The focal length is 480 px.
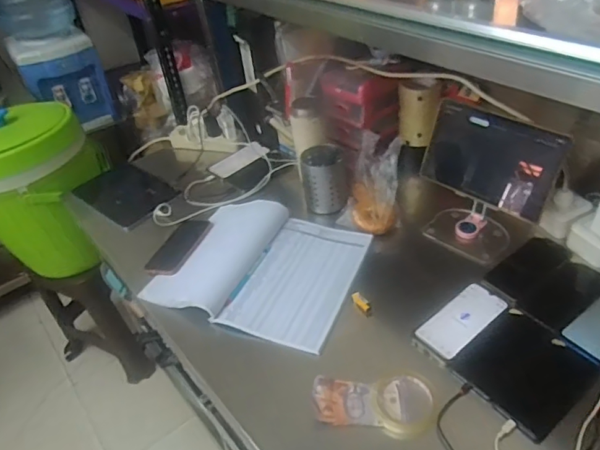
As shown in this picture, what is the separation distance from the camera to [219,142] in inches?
49.62

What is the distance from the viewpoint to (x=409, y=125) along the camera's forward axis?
111.9cm

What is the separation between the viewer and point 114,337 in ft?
5.266

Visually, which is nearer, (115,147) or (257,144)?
(257,144)

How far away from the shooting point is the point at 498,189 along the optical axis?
90.7 centimetres

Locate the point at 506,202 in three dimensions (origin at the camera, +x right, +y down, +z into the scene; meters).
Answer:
(0.399, -0.043, 0.910)

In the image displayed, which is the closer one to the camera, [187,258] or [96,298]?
[187,258]

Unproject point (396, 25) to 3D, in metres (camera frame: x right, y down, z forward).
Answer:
(0.157, -0.325, 0.770)

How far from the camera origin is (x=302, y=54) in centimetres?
109.9

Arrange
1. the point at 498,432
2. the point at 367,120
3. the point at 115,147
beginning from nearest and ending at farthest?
the point at 498,432 < the point at 367,120 < the point at 115,147

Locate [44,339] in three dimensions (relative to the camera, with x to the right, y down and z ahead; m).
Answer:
(-0.987, 0.442, 1.899)

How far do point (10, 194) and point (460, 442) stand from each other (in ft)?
3.715

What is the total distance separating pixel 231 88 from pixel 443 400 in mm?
900

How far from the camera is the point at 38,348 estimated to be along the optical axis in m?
1.867

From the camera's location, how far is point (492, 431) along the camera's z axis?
646mm

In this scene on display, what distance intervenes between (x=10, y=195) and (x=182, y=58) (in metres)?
0.736

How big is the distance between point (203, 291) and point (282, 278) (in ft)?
0.484

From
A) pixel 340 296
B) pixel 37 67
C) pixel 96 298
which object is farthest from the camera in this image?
pixel 37 67

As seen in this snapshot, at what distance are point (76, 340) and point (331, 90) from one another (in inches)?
52.12

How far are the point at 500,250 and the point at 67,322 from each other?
1499 millimetres

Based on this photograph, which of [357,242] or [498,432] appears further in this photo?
[357,242]

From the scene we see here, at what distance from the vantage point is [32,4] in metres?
1.809

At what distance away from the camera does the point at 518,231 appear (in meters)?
0.925
